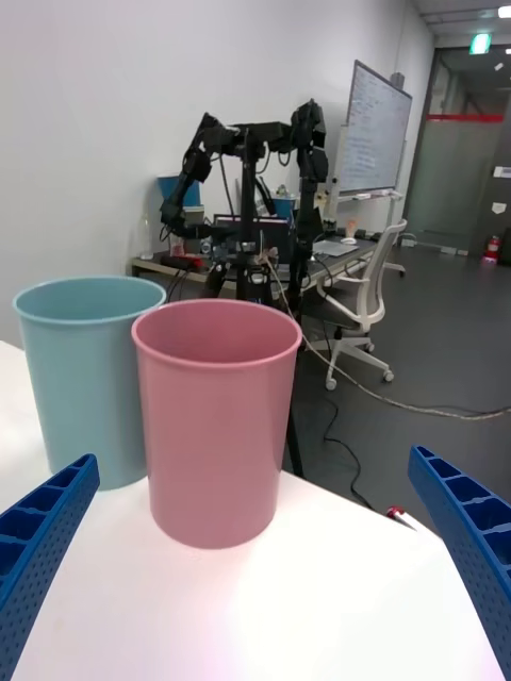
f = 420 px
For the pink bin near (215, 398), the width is 0.14 m.
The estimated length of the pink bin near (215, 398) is 0.27 m.
